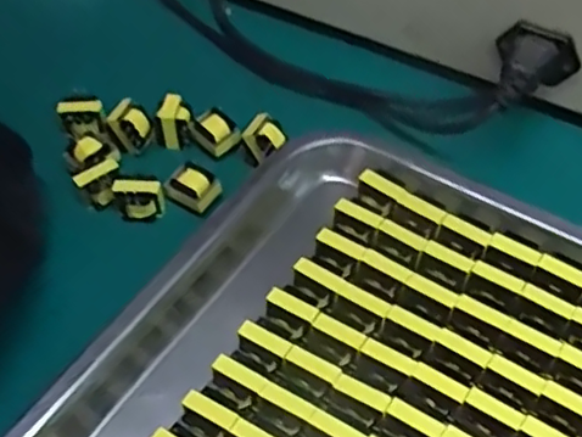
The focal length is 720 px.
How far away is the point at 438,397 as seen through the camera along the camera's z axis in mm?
301

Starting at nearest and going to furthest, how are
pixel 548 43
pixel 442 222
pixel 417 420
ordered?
pixel 417 420, pixel 442 222, pixel 548 43

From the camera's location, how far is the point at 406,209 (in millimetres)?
370

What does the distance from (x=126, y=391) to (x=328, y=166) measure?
0.161 metres

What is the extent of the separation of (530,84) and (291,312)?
6.95 inches

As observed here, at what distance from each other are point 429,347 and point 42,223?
0.201m

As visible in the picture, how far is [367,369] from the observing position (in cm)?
31.1

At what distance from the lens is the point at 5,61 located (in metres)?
0.824

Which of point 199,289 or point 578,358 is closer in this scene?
point 578,358

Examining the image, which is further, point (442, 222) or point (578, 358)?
point (442, 222)

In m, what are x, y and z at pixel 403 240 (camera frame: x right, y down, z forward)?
(0.056, 0.012, 0.357)

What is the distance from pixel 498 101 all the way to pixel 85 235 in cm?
22.6

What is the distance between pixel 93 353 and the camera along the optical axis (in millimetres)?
318

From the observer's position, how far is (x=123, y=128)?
412 millimetres

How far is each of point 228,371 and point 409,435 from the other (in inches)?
3.20

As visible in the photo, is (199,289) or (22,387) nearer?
(22,387)

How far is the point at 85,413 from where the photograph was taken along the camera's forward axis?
1.012 feet

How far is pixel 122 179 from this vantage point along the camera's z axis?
0.390 meters

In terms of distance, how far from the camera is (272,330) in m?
0.321

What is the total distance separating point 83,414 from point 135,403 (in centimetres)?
2.5

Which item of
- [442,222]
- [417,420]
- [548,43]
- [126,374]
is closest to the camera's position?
[417,420]

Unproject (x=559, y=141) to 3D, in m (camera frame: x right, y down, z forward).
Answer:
(0.216, -0.058, 0.594)

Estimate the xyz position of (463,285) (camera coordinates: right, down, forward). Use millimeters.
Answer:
(81, 33, 339)
